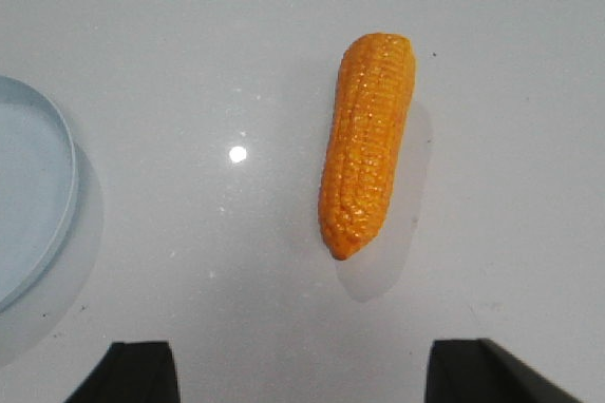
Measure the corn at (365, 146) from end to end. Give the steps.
Actual size ≈ 13.0 cm
Opposite edges: (348, 258), (384, 33)
Size in the image = sqrt((384 - 348)^2 + (258 - 33)^2) = 228 px
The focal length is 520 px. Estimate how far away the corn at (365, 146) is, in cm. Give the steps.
Distance = focal length * actual size / size in the image = 520 * 13.0 / 228 = 29.6 cm
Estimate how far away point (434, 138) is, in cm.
31.8
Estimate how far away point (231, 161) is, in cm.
32.9
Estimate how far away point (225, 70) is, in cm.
35.7
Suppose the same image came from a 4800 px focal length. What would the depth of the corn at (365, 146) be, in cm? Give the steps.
Distance = focal length * actual size / size in the image = 4800 * 13.0 / 228 = 273.7 cm
